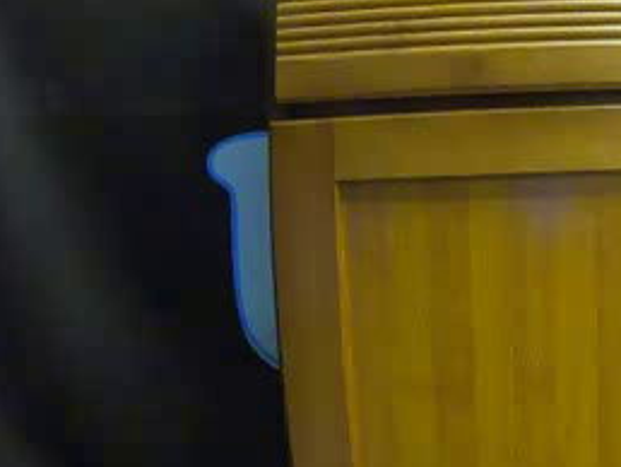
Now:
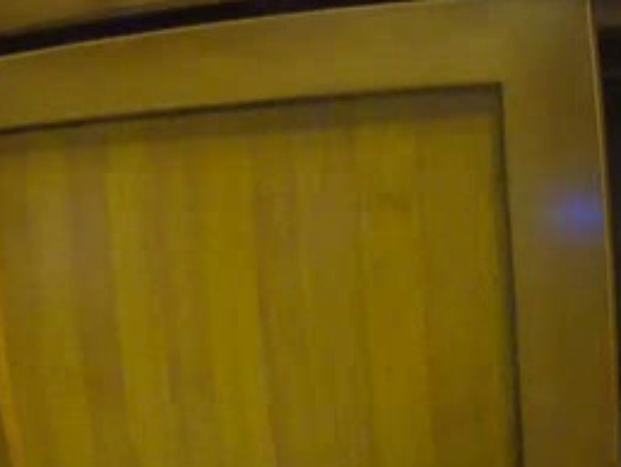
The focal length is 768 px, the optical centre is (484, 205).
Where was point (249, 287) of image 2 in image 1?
[592, 312]
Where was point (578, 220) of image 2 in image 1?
out of view
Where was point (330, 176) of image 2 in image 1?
out of view
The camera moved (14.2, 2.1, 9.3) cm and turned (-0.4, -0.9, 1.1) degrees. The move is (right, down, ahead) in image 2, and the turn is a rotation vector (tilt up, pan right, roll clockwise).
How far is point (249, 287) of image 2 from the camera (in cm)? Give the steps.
Match in image 1: (592, 312)
Lens distortion: too large to triangulate
Depth: about 26.4 cm
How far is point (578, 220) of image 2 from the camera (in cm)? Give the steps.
Match in image 1: out of view, so can't triangulate
Depth: about 25.4 cm
